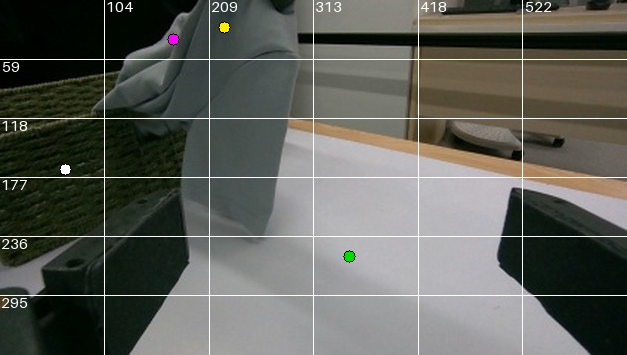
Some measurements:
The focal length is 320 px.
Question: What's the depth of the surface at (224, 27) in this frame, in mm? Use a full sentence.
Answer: The distance from the camera to the surface at (224, 27) is 263 mm.

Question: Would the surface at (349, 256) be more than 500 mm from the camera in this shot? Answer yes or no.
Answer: No.

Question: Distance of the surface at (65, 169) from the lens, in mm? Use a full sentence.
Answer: In this image, the depth of the surface at (65, 169) is roughly 314 mm.

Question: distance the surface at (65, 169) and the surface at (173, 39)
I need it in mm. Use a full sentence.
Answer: Between the surface at (65, 169) and the surface at (173, 39), the distance is 167 mm.

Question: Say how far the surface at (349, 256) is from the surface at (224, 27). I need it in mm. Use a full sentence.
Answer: The straight-line distance between the surface at (349, 256) and the surface at (224, 27) is 222 mm.

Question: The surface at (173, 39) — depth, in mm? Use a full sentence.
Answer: The distance between the camera and the surface at (173, 39) comes out to 322 mm.

